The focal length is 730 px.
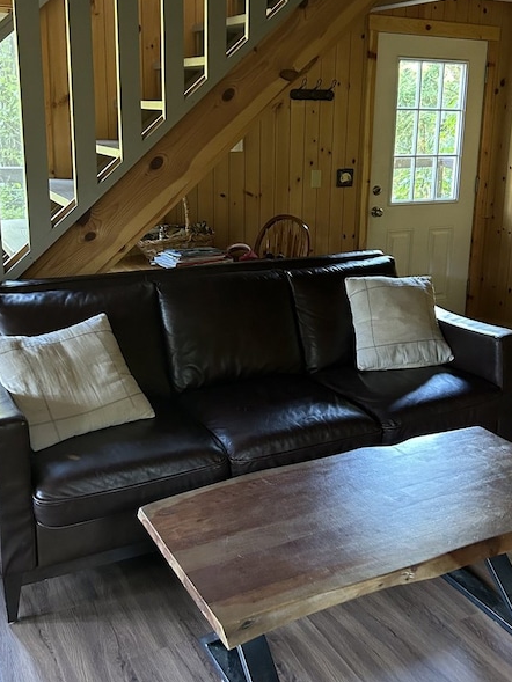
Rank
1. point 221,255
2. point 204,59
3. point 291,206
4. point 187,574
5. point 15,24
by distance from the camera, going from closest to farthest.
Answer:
point 187,574 < point 15,24 < point 204,59 < point 221,255 < point 291,206

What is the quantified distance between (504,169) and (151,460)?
3.93 metres

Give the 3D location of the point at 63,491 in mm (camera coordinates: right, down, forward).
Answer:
(-570, 443, 2224)

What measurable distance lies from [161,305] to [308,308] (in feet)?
2.14

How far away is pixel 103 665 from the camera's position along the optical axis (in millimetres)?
2142

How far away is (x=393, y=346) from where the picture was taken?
3.12 meters

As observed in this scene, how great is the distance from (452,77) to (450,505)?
12.6 feet

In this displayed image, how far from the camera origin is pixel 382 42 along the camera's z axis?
464 cm

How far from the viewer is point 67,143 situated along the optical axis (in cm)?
399

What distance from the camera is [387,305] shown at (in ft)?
10.4

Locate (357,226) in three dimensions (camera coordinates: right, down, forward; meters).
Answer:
(0.69, -0.78, 4.91)

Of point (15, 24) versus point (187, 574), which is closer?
point (187, 574)

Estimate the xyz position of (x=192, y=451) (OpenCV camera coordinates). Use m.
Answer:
(-0.20, 0.36, 2.42)

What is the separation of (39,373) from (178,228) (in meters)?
1.91

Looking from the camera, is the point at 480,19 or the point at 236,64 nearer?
the point at 236,64

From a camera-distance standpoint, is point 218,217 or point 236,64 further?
point 218,217

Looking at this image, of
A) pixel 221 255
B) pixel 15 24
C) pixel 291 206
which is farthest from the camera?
pixel 291 206

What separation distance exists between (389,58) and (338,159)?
746mm

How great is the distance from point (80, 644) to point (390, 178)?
3.64 meters

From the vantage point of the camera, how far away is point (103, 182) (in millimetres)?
2977

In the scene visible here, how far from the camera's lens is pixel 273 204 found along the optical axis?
4593 millimetres

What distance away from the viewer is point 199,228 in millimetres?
4183

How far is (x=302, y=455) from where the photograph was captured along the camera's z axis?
2.56 m
